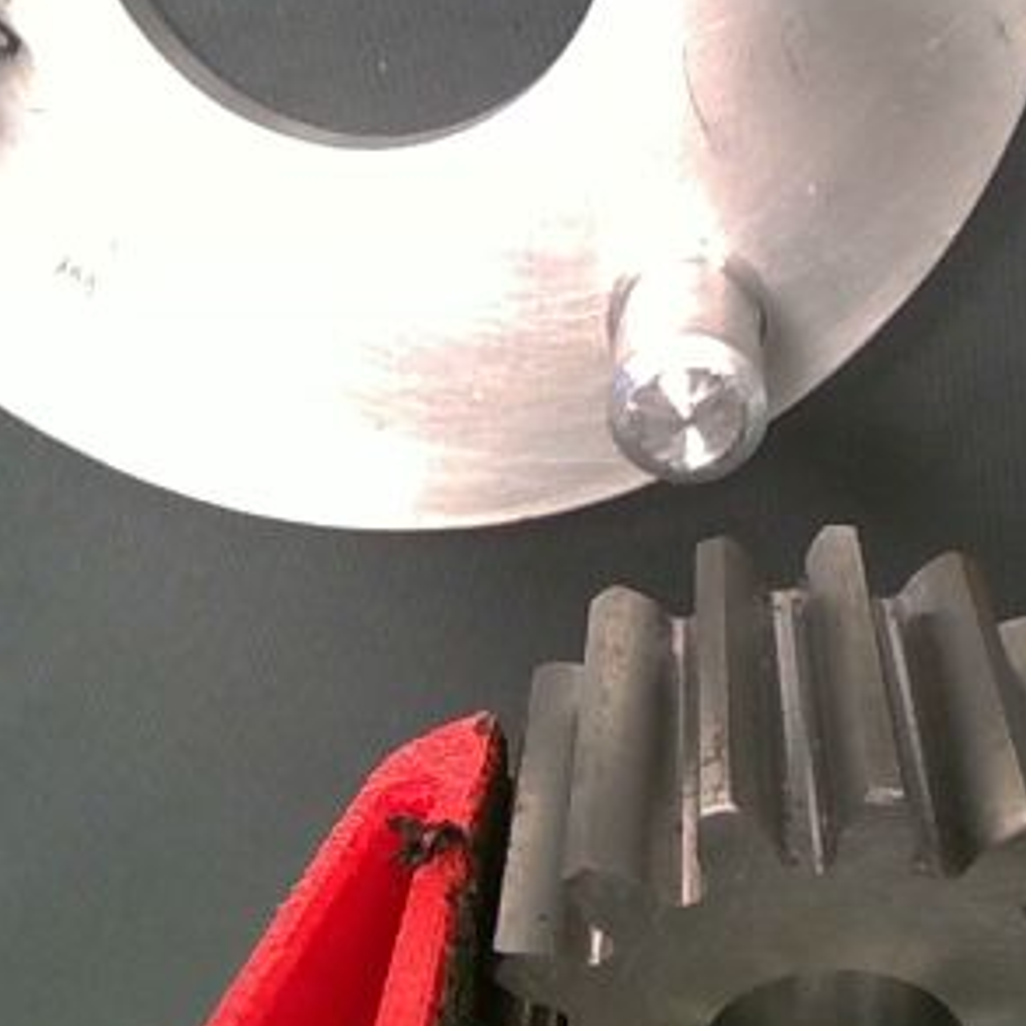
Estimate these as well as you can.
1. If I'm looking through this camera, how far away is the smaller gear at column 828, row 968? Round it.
8cm from the camera.
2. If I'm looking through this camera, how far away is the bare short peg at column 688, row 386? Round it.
12cm from the camera.
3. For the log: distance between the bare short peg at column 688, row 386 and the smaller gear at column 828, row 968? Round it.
Looks like 5cm.
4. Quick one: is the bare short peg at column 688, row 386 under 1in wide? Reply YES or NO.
YES.
